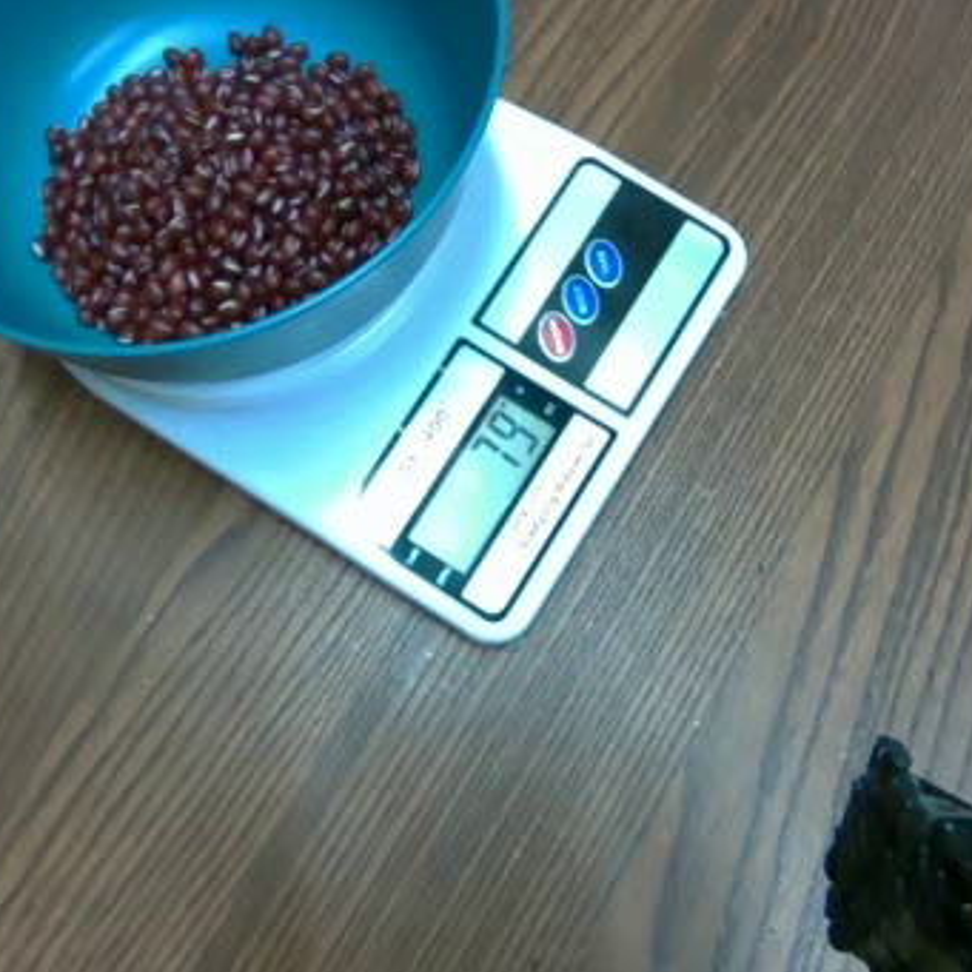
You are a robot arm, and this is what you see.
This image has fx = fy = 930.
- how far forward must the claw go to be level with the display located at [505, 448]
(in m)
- roughly 0.182 m
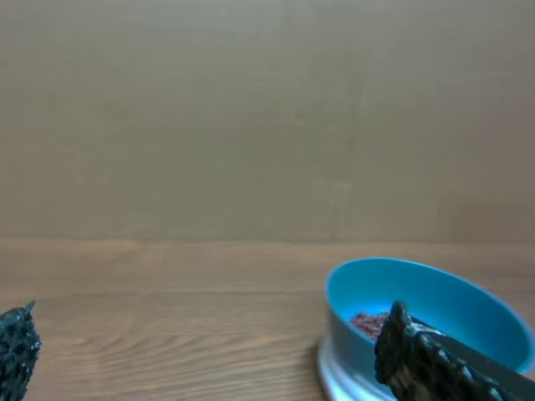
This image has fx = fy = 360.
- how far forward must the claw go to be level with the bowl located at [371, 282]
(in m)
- roughly 0.255 m
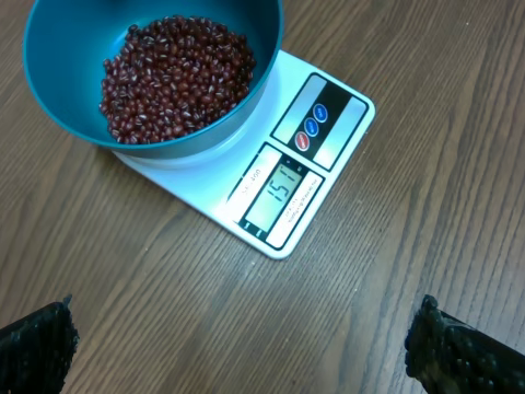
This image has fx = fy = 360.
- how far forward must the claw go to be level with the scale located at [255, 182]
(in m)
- roughly 0.183 m
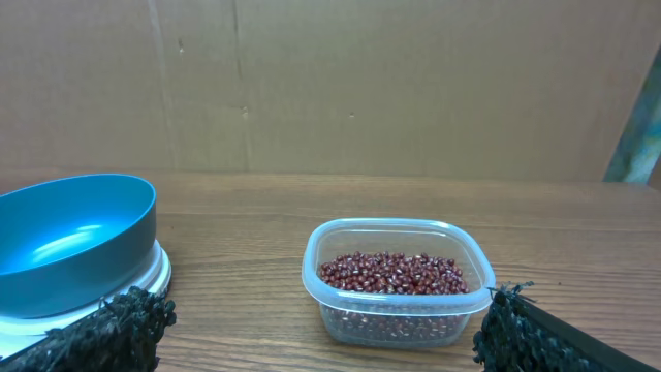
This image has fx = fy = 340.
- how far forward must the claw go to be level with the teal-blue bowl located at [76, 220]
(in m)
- roughly 0.247 m
